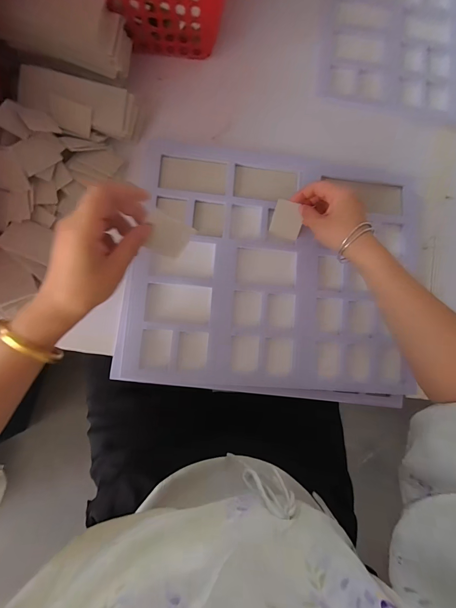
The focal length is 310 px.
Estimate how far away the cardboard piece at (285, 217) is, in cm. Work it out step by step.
Opposite edges: (292, 201), (280, 239)
True size ≈ 5.7 cm
Size in the image = √((292 - 280)² + (239 - 201)²) = 40 px
Distance = focal length × true size / size in the image = 310 × 5.7 / 40 = 44.2 cm
